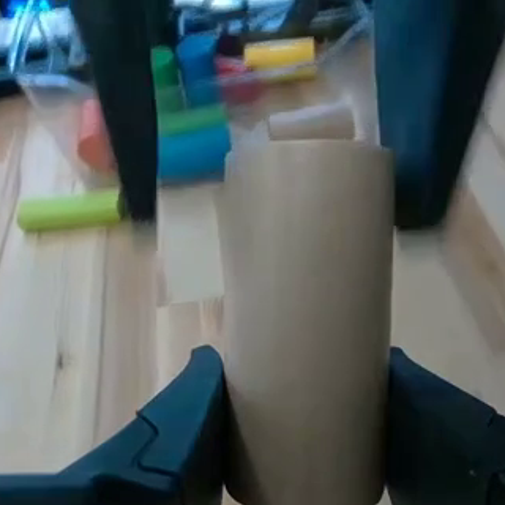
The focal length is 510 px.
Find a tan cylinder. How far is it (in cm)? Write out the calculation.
Location: (305, 193)
Opposite edges: (224, 330), (389, 330)
Apparent span = 389 - 224 = 165 px
Real span ≈ 2.9 cm
Distance from the camera = focal length * real span / apparent span = 510 * 2.9 / 165 = 9.0 cm
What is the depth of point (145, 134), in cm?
8.3
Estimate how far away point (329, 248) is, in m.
0.08
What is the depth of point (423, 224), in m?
0.09
